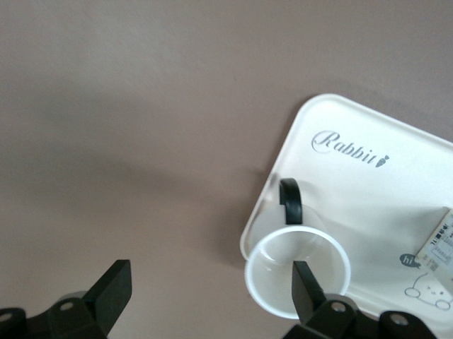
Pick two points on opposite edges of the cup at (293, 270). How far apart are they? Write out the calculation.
Actual size: about 9.5 cm
Endpoints: (251, 294), (339, 245)
Size in the image = sqrt((339 - 251)^2 + (294 - 245)^2) = 101 px
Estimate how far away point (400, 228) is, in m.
0.322
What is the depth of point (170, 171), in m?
0.331
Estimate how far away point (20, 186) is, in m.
0.352
